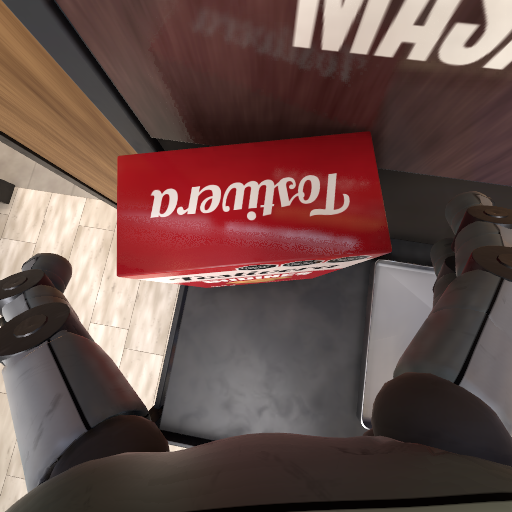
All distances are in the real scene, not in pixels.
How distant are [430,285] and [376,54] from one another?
0.306 m

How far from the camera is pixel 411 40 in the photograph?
0.088m

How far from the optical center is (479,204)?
93 millimetres

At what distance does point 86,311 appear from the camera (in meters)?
1.531

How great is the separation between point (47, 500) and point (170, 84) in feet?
0.511

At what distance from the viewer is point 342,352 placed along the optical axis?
305mm

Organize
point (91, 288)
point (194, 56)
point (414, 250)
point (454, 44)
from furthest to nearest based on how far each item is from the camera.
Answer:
point (91, 288) > point (414, 250) > point (194, 56) > point (454, 44)

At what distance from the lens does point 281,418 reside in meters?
0.295

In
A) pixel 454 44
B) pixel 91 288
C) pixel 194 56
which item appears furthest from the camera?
pixel 91 288

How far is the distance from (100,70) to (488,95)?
0.184m

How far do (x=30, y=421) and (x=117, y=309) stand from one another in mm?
1725

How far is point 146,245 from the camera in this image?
12.8 centimetres

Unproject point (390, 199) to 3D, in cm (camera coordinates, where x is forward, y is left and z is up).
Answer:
(22.0, -12.3, 5.2)

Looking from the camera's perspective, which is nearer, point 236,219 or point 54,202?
point 236,219

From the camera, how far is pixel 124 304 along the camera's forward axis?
1531mm

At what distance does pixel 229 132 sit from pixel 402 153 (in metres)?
0.110

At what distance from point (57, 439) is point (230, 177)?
0.119 meters

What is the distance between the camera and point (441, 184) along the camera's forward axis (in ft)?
0.600

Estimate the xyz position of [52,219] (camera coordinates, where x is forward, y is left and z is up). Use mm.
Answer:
(1638, 1390, 249)

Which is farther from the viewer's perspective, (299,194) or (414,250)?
(414,250)

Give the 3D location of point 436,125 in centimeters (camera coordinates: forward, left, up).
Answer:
(12.4, -9.3, 6.7)

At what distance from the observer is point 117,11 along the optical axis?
9.5cm
